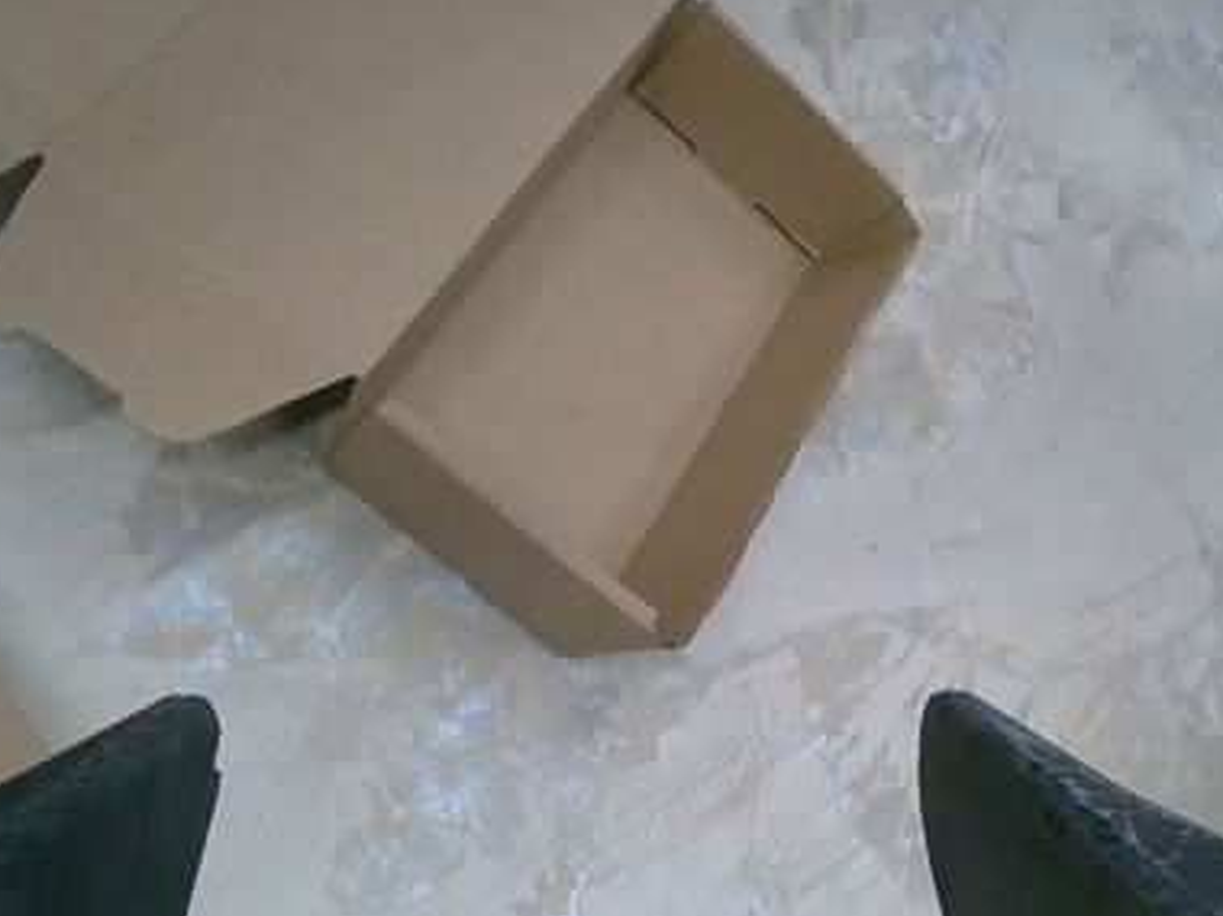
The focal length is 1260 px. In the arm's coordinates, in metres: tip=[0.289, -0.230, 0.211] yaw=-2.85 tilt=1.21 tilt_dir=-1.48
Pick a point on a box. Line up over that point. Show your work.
Box: at (343, 133)
Going straight down, the gripper lands at: (226, 836)
Error right in the image ~ 0.002 m
Error up in the image ~ 0.174 m
Image right, in the arm's axes = (cos(yaw), sin(yaw)) = (cos(-2.85), sin(-2.85)) = (-0.958, -0.287)
Image up, in the arm's axes = (-sin(yaw), cos(yaw)) = (0.287, -0.958)
Move = error right * image right + error up * image up = 0.002 * (-0.958, -0.287) + 0.174 * (0.287, -0.958) = (0.048, -0.167) m
Goal = tip + move = (0.289, -0.230) + (0.048, -0.167) = (0.337, -0.397) m
Distance to move = sqrt(0.048**2 + (-0.167)**2) = 0.174 m
Lined up to begin with (within 0.02 m)? 0.174 >= 0.02, so no
